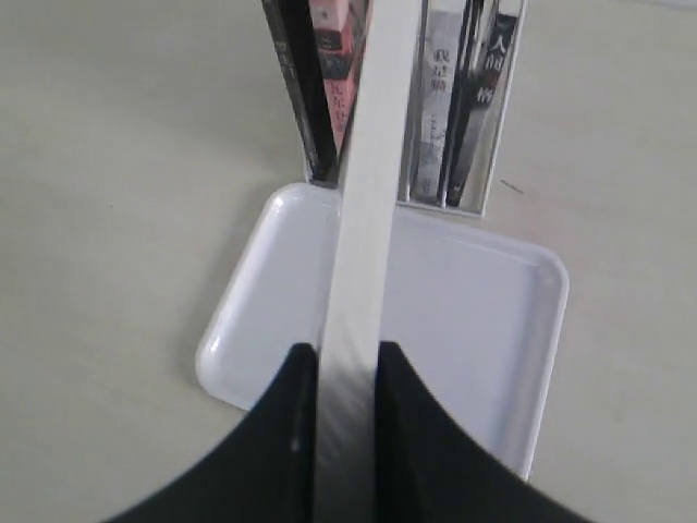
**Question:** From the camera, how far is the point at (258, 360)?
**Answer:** Roughly 437 mm.

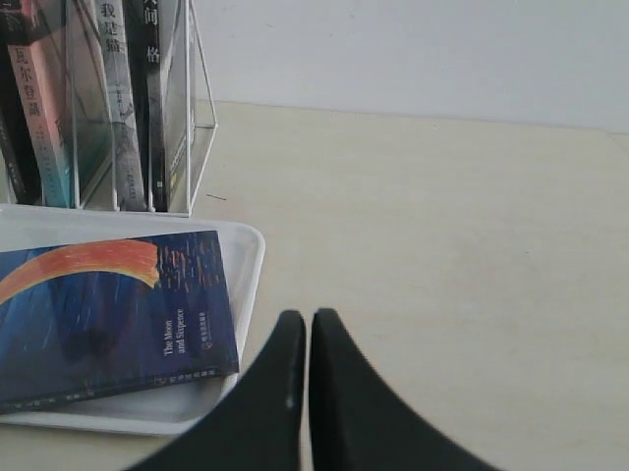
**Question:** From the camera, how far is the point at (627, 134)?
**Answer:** Roughly 650 mm.

